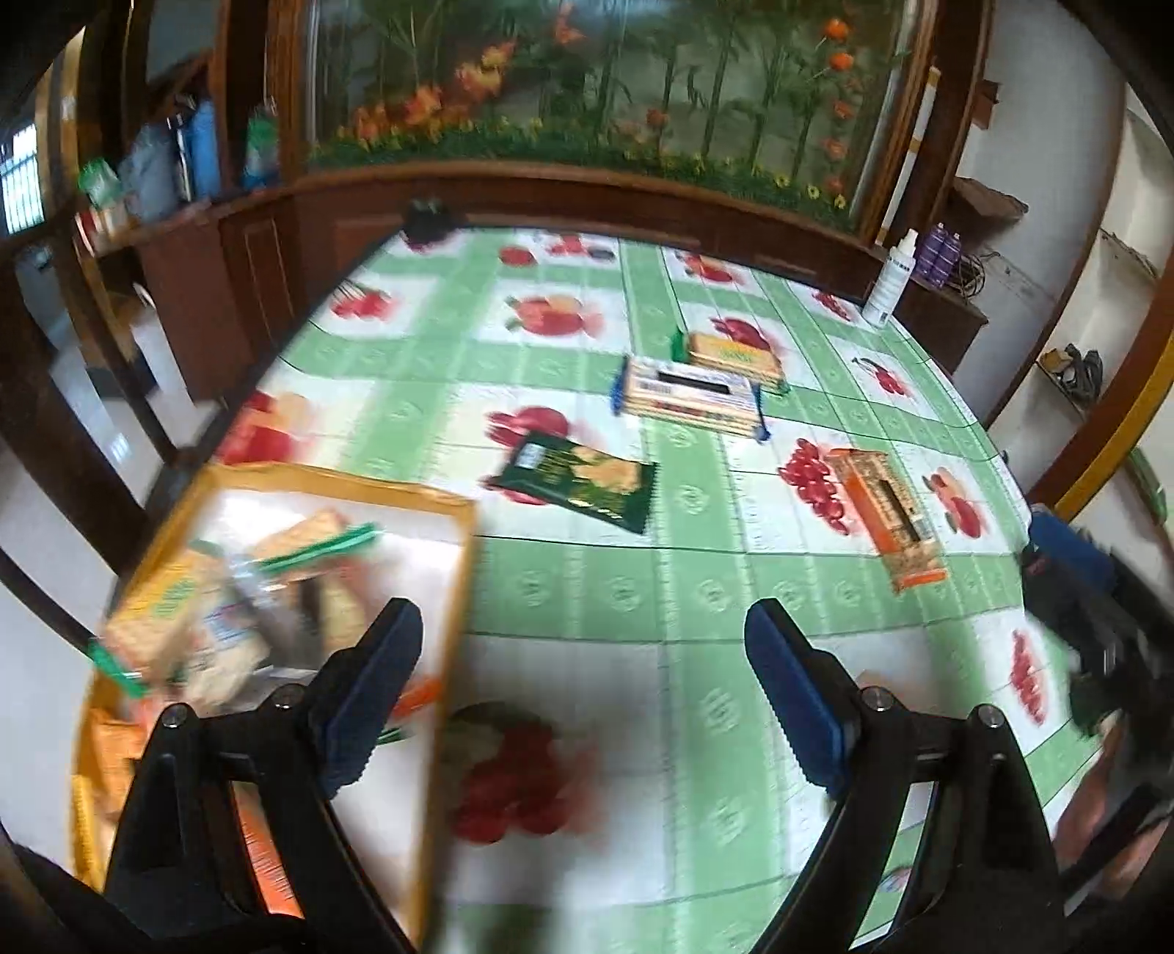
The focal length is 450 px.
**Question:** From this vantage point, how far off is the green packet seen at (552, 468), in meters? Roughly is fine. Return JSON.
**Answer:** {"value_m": 0.27}

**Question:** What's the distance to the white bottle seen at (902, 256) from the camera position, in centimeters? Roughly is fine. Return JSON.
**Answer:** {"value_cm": 47}

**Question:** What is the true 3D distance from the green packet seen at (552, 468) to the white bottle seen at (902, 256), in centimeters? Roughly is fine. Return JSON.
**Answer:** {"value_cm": 61}

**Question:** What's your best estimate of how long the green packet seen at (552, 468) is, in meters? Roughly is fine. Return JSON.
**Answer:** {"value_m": 0.09}

